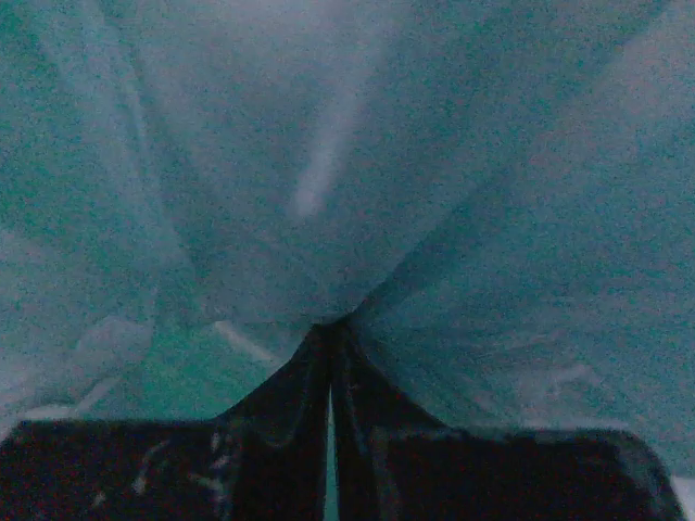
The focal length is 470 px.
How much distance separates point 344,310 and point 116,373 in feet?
0.284

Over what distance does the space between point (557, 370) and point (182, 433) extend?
139 mm

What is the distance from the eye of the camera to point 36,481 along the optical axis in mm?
30

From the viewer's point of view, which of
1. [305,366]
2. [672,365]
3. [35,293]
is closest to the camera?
[305,366]

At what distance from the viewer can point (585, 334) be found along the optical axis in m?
0.143

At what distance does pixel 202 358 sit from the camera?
0.567 feet

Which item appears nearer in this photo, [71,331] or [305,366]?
[305,366]

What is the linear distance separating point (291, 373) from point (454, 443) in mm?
68

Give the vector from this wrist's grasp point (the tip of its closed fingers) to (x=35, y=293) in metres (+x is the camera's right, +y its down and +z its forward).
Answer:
(-0.103, -0.010, 0.012)

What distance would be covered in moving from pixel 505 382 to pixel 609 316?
37 mm

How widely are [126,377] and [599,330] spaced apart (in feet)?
0.521

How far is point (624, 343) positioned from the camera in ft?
0.459

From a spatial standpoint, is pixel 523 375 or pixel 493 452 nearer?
pixel 493 452

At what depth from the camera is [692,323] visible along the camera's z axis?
0.430 feet

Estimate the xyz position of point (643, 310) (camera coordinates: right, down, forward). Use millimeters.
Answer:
(86, 15, 135)

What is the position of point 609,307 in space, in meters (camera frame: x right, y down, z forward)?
(0.077, 0.014, 0.138)

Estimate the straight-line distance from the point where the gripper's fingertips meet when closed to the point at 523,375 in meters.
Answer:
0.063

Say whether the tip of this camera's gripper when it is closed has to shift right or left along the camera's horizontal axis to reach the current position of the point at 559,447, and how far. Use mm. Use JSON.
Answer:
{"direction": "right", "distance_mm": 20}

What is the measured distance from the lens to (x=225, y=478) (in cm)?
3.1

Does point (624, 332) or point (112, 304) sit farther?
point (112, 304)

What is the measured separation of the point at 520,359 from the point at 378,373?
0.071m

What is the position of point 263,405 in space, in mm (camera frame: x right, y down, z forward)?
(-15, 25, 81)

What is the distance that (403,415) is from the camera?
77 millimetres

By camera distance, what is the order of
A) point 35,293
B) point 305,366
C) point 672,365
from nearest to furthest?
point 305,366, point 672,365, point 35,293

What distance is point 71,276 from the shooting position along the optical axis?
160 millimetres

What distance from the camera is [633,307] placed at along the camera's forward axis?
0.136 meters
